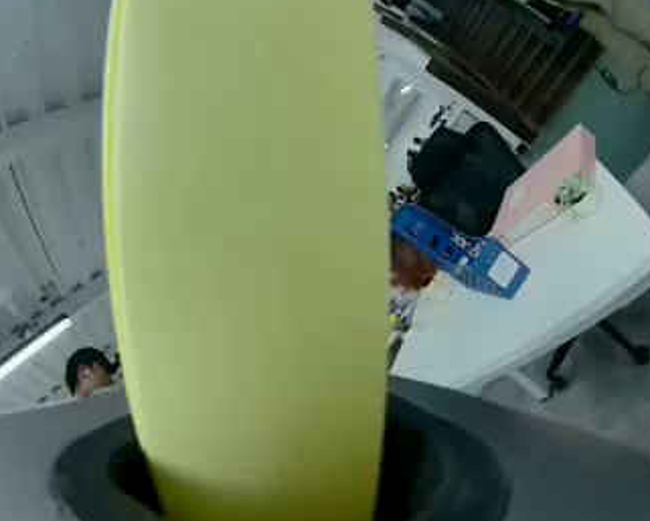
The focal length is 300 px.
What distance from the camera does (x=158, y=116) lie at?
0.046 meters

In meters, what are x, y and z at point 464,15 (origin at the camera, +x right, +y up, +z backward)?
(2.072, 3.295, -3.291)

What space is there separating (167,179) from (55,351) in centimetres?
427.2

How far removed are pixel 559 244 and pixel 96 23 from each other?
6.902 feet

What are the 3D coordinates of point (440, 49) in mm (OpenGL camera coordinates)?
(1689, 2835, -3533)

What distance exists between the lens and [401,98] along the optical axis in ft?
20.353

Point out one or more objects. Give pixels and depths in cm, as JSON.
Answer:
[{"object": "folder", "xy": [250, 191], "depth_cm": 5.1}]

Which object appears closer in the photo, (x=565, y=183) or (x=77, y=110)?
(x=565, y=183)

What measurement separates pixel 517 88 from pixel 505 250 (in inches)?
123.74

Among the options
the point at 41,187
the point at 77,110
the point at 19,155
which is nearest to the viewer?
the point at 19,155

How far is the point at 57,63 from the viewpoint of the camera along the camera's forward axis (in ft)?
3.306

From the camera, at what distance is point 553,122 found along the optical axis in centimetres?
240.1

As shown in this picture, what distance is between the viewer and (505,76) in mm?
2774

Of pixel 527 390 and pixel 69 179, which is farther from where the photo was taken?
pixel 69 179

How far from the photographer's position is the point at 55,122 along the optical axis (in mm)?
1149

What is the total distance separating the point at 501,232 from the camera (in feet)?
2.554

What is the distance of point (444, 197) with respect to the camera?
1424 mm

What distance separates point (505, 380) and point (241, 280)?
5.982ft
